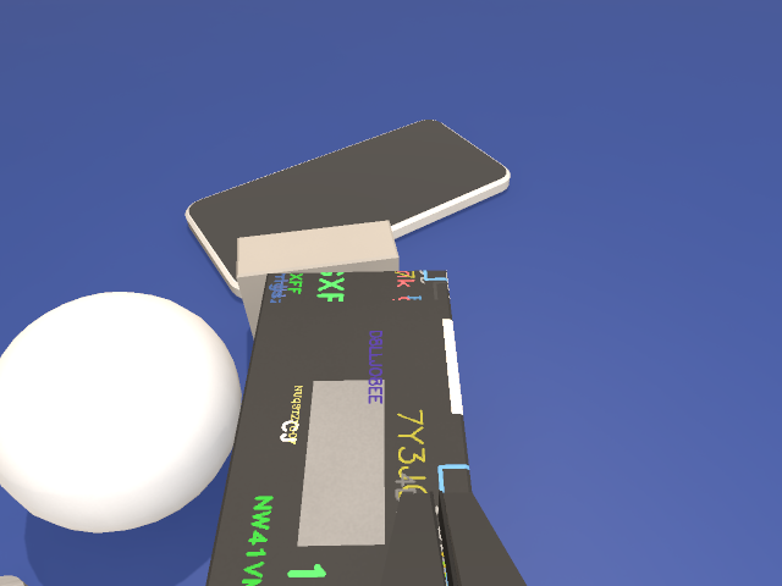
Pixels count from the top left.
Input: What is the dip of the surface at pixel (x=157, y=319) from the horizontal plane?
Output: ~36 deg
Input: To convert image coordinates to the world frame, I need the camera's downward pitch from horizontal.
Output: ~45 deg
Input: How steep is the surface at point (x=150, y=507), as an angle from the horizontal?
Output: ~86 deg
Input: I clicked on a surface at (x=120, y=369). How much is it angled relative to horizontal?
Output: ~25 deg
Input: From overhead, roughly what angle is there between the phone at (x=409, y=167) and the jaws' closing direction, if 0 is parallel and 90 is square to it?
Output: ~32 deg
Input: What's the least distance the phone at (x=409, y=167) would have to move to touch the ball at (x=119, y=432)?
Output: ~4.7 centimeters
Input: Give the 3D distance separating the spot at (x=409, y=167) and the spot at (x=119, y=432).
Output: ~20.0 centimeters
